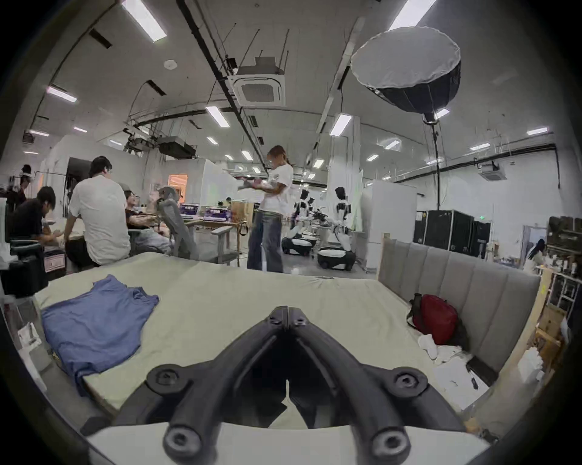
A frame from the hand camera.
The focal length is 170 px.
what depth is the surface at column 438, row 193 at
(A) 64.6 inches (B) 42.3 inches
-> (B) 42.3 inches
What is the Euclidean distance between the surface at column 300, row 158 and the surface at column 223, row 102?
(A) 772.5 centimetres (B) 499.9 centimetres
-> (B) 499.9 centimetres
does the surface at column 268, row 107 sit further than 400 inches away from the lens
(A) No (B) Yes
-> (A) No
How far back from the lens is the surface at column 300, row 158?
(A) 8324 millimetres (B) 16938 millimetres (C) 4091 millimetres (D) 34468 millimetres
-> (A) 8324 millimetres
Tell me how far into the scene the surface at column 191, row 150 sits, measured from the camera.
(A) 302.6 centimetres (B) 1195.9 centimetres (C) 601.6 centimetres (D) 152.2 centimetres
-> (C) 601.6 centimetres
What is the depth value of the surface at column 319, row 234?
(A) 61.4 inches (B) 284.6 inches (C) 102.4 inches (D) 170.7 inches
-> (D) 170.7 inches
